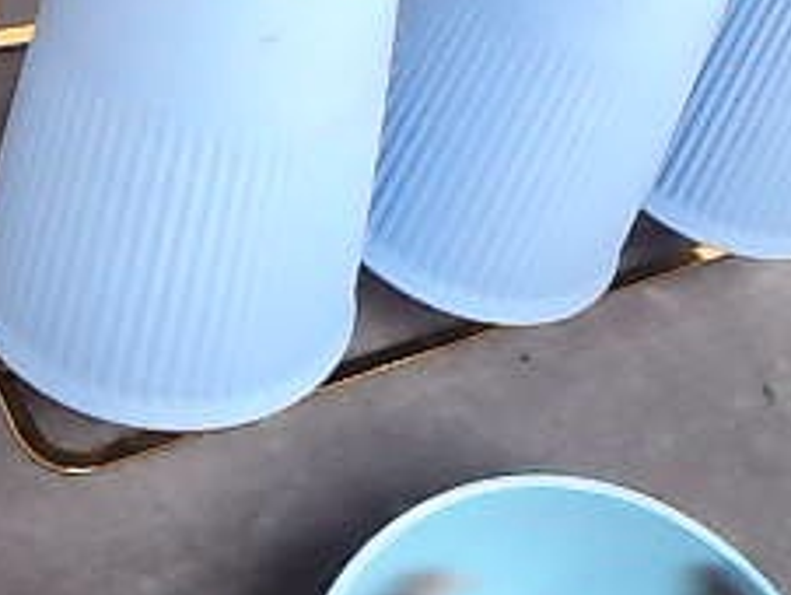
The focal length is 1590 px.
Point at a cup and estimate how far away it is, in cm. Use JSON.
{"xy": [176, 204], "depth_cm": 28.5}
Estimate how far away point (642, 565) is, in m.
0.348
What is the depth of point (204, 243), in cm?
29.1
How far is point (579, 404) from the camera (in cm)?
42.7
